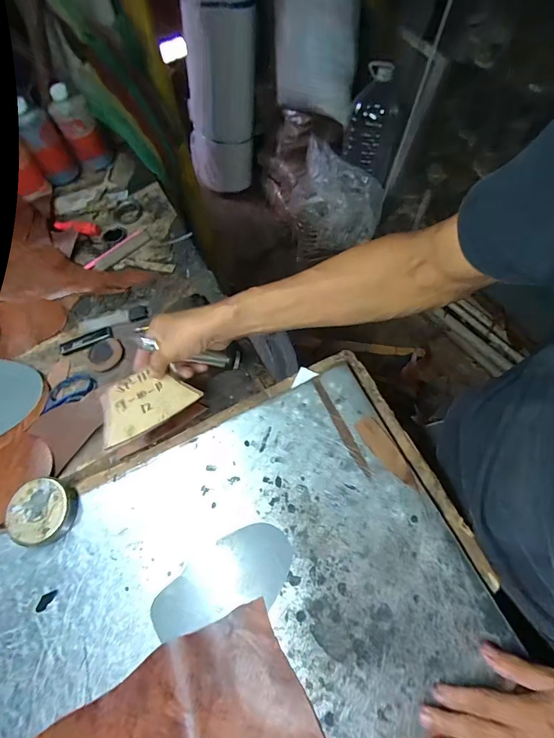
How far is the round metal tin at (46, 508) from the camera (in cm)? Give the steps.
Opposite edges: (6, 512), (77, 512)
Physical size: about 8.8 cm
Apparent size = 77 - 6 = 71 px
Focal length: about 380 px
Distance from the camera = focal length * physical size / apparent size = 380 * 8.8 / 71 = 47.1 cm
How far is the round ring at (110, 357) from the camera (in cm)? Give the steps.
Opposite edges: (87, 355), (124, 355)
Physical size: about 5.6 cm
Apparent size = 124 - 87 = 37 px
Distance from the camera = focal length * physical size / apparent size = 380 * 5.6 / 37 = 57.5 cm
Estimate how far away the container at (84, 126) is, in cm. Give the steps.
Opposite edges: (53, 84), (106, 169)
Physical size: about 20.5 cm
Apparent size = sqrt((106 - 53)^2 + (169 - 84)^2) = 100 px
Distance from the camera = focal length * physical size / apparent size = 380 * 20.5 / 100 = 77.9 cm
